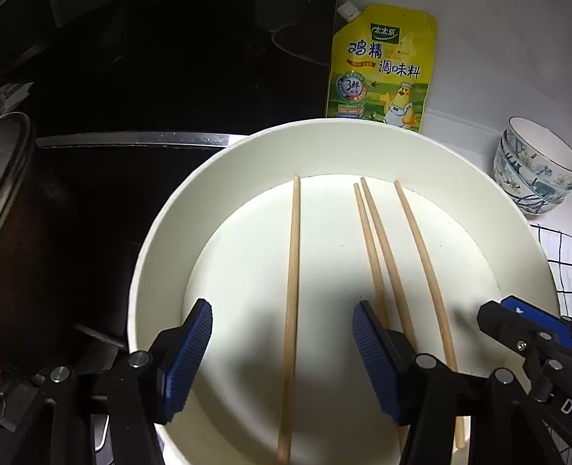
[request] what is distance of the yellow seasoning pouch near column 383, row 69 to the camera
[reply] It's about 277 millimeters away.
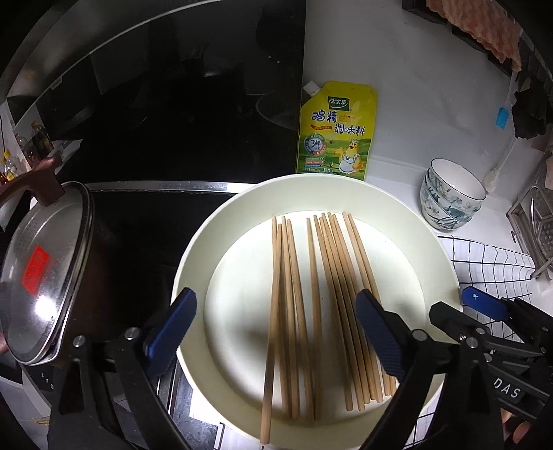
[request] what is distance of the wooden chopsticks near column 316, row 311 to the camera
[reply] It's about 209 millimeters away.
